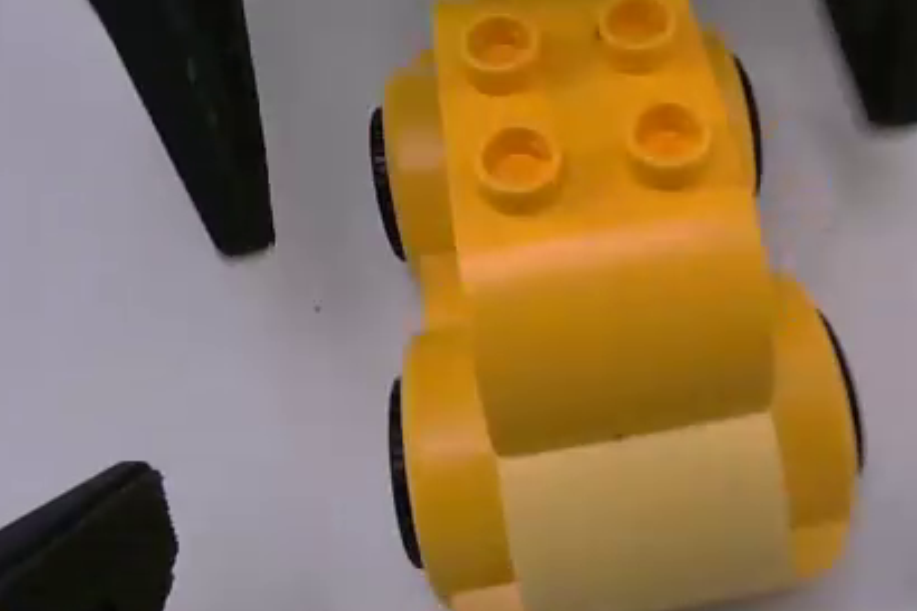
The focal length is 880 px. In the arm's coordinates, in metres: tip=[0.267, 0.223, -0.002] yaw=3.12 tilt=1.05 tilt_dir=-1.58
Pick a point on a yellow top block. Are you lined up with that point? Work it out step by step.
Yellow top block: pixel (616, 287)
Going straight down, the gripper lands at: (590, 509)
Offset right in the image ≈ 0.004 m
Offset up in the image ≈ 0.018 m
Image right, in the arm's axes = (cos(yaw), sin(yaw)) = (cos(3.12), sin(3.12)) = (-1.000, 0.022)
Image up, in the arm's axes = (-sin(yaw), cos(yaw)) = (-0.022, -1.000)
Move = offset right × image right + offset up × image up = 0.004 × (-1.000, 0.022) + 0.018 × (-0.022, -1.000) = (-0.004, -0.018) m
Target = tip + move = (0.267, 0.223) + (-0.004, -0.018) = (0.263, 0.205) m
Distance to move = √((-0.004)² + (-0.018)²) = 0.018 m
Lined up (within 0.02 m)? 0.018 < 0.02, so yes
